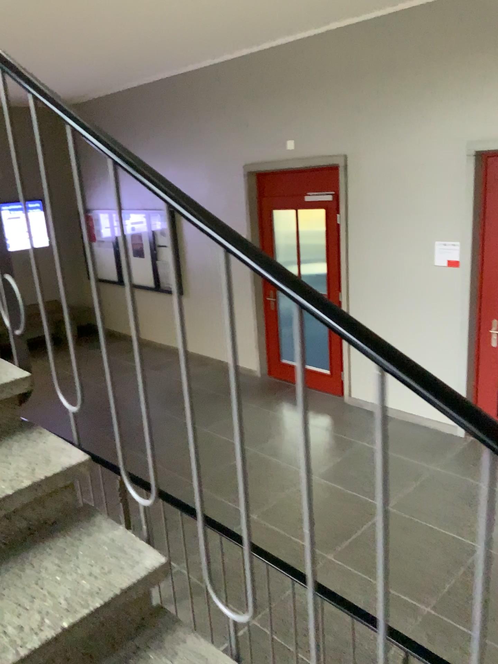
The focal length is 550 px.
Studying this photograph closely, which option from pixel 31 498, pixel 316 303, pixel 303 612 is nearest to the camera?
pixel 316 303

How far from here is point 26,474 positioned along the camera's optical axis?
4.51ft

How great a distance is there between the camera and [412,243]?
4.81 metres

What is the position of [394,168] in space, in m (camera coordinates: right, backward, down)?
(1.27, -4.79, -1.35)

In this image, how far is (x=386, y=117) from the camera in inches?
187

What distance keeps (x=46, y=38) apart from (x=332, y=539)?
13.6 ft

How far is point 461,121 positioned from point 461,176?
41 centimetres

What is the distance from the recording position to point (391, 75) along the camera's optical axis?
463 cm

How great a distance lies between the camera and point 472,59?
4117mm

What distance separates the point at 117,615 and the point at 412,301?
13.8 feet

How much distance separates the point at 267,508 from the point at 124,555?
2700 mm

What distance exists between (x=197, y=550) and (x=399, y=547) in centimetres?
168

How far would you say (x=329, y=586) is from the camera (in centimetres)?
295

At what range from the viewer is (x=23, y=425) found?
1572 mm

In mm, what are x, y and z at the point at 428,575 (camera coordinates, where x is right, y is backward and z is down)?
(1049, -3227, 1463)

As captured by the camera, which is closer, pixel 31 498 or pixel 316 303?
pixel 316 303

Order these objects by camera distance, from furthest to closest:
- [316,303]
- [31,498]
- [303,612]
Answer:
1. [303,612]
2. [31,498]
3. [316,303]

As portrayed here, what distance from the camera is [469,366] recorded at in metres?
4.66

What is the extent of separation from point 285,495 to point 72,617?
2.92m

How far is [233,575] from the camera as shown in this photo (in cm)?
331

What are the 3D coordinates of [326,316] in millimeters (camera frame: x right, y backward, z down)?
(114, -801, -12)

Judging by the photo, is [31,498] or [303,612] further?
[303,612]
